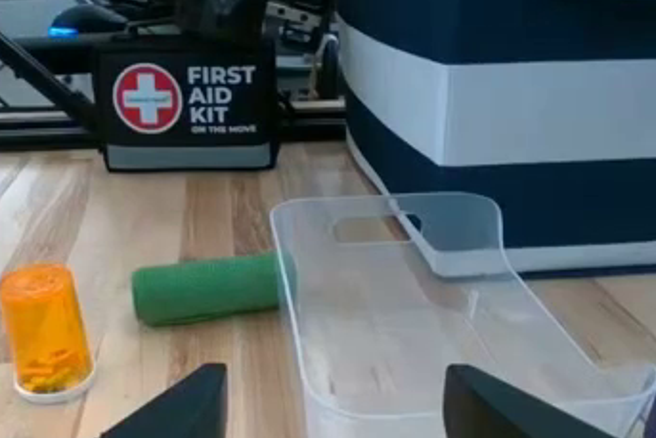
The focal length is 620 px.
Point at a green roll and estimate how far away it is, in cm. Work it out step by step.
Pixel: (203, 289)
Endpoints: (135, 300), (281, 279)
Size in the image = sqrt((281 - 135)^2 + (300 - 279)^2) = 148 px
True size ≈ 9.5 cm
Distance from the camera = focal length * true size / size in the image = 620 * 9.5 / 148 = 39.8 cm
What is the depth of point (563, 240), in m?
0.447
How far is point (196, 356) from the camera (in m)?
0.380
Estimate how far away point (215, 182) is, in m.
0.632
